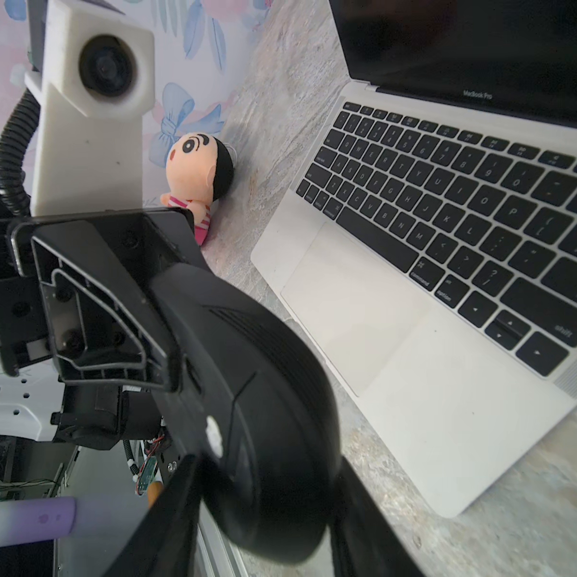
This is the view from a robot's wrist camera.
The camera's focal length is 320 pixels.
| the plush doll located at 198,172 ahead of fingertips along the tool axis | 433 millimetres. |
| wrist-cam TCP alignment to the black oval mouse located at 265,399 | Left 1 millimetre, up 33 millimetres. |
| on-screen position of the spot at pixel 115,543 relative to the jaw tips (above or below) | Below. |
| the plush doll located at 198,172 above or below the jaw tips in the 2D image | Above. |
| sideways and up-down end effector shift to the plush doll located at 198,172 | Left 107 millimetres, up 19 millimetres. |
